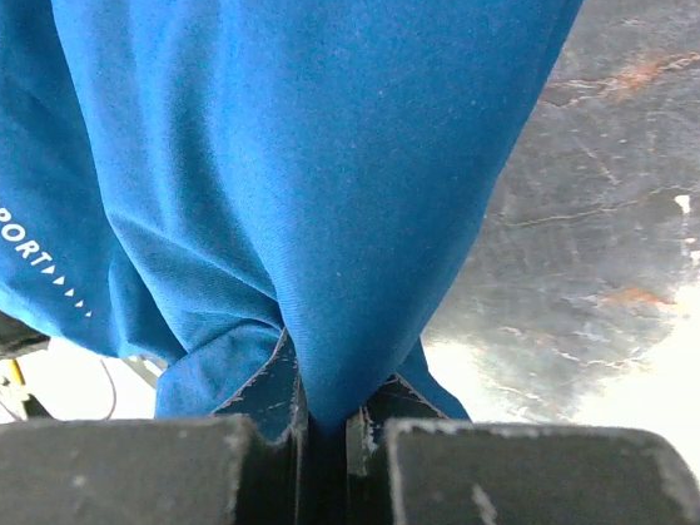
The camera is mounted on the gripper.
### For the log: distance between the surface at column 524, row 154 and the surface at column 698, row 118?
approx. 7.0 centimetres

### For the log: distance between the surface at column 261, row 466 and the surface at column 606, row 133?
approx. 22.6 centimetres

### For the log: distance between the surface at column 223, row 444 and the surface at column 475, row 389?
approx. 30.4 centimetres

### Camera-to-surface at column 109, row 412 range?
approx. 80.9 centimetres

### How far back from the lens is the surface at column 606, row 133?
approx. 21.7 centimetres

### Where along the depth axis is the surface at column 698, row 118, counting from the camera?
approx. 19.6 centimetres

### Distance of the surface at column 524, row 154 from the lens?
approx. 24.3 centimetres

